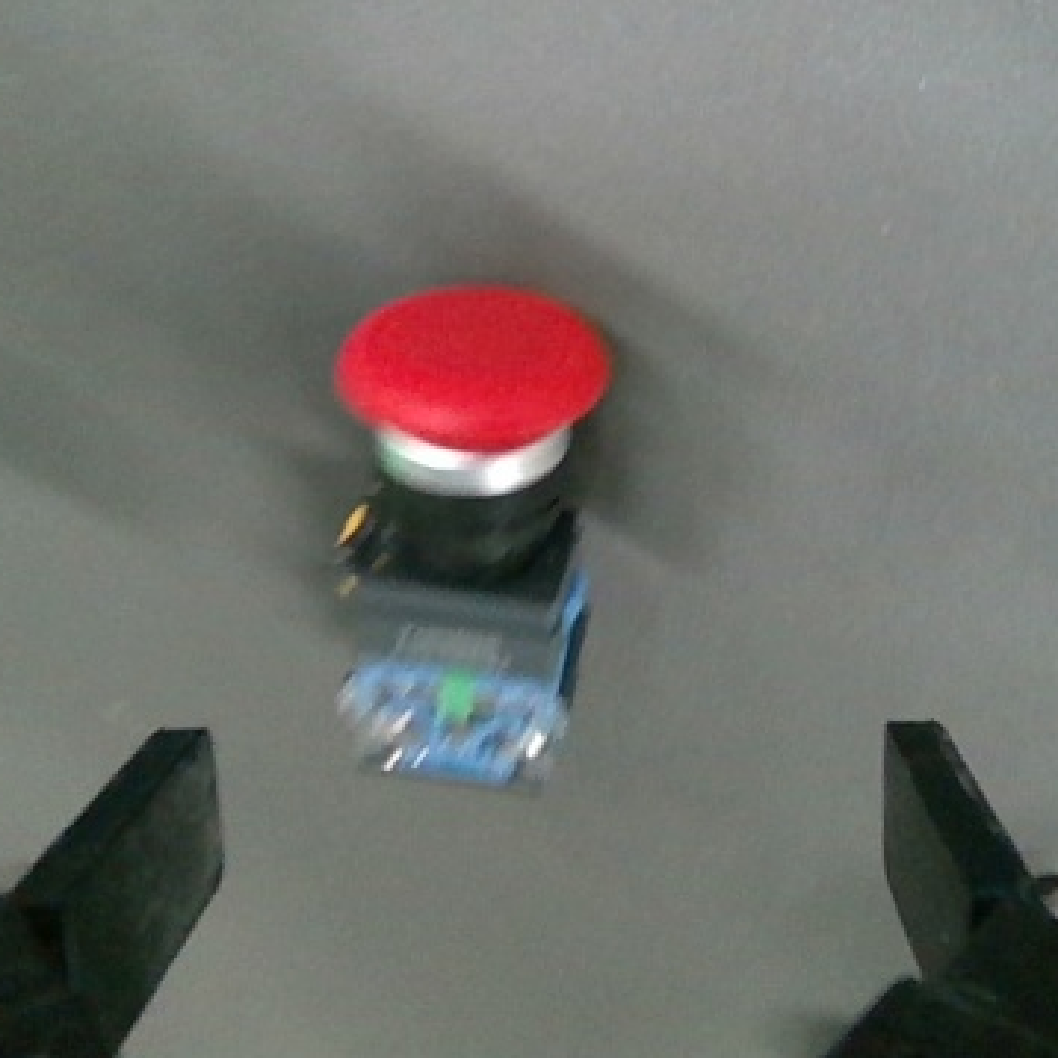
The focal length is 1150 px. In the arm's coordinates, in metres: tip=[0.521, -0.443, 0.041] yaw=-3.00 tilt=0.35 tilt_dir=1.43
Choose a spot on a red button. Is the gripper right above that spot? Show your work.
Red button: pixel (462, 367)
Spot straight below the gripper: (578, 687)
Error right in the picture: about -0.014 m
Error up in the picture: about 0.058 m
Picture right, in the arm's axes = (cos(yaw), sin(yaw)) = (cos(-3.00), sin(-3.00)) = (-0.990, -0.141)
Picture up, in the arm's axes = (-sin(yaw), cos(yaw)) = (0.141, -0.990)
Move = error right * picture right + error up * picture up = -0.014 * (-0.990, -0.141) + 0.058 * (0.141, -0.990) = (0.022, -0.055) m
Target = tip + move = (0.521, -0.443) + (0.022, -0.055) = (0.543, -0.498) m
Distance to move = sqrt(0.022^2 + (-0.055)^2) = 0.059 m
Lined up (within 0.02 m)? 0.059 >= 0.02, so no
